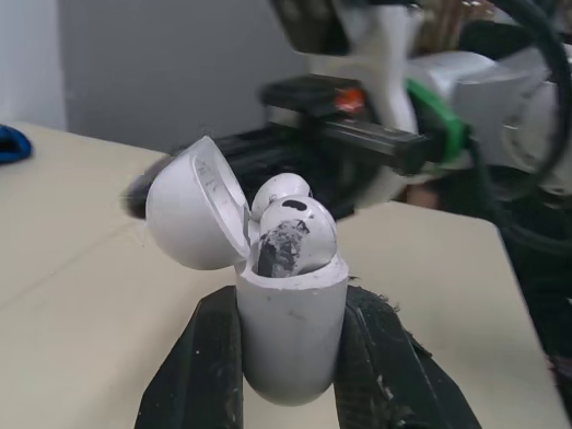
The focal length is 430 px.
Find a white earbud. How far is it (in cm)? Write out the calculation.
Position in the image: (296, 227)
Edge pixels: (260, 236), (336, 236)
Apparent span = 336 - 260 = 76 px
Physical span ≈ 1.3 cm
Distance = focal length · physical span / apparent span = 430 · 1.3 / 76 = 7.4 cm
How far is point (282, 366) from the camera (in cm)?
7.6
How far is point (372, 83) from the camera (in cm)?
16.8
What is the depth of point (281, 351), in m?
0.07
